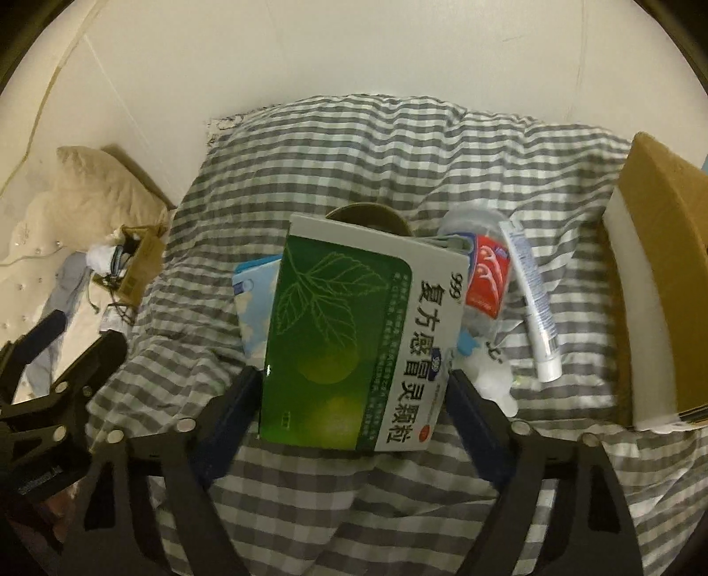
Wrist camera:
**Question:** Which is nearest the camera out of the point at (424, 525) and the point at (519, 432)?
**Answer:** The point at (519, 432).

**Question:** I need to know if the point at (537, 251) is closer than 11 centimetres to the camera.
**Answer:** Nope.

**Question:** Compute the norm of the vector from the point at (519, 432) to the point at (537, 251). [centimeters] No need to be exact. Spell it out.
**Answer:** Eighteen centimetres.

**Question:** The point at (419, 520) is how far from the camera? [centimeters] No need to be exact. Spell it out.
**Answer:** Nine centimetres.

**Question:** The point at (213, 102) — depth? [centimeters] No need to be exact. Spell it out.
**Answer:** Thirty-two centimetres.

